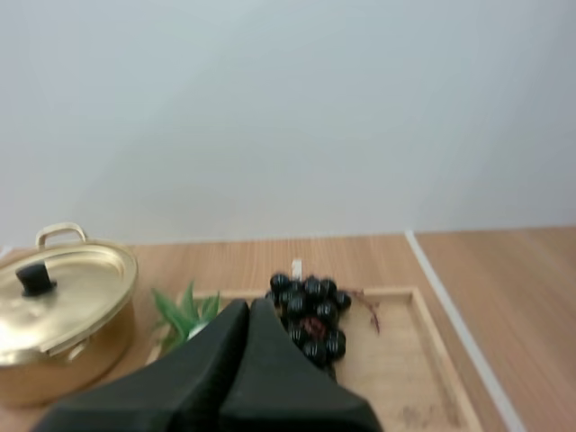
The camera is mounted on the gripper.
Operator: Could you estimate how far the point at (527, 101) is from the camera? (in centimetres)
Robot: 42.3 centimetres
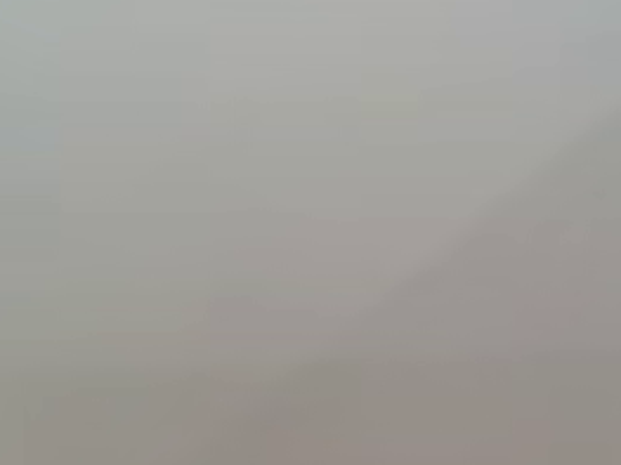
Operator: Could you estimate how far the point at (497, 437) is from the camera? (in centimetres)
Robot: 53.4 centimetres
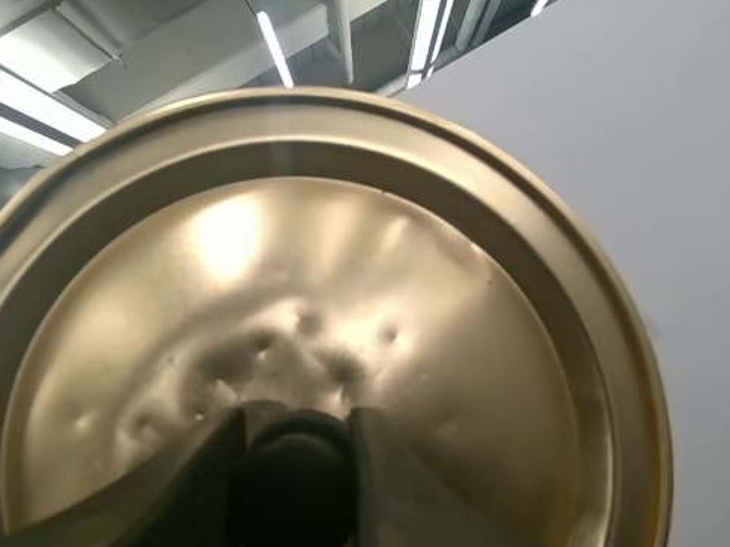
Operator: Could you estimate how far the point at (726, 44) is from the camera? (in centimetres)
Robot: 41.0 centimetres
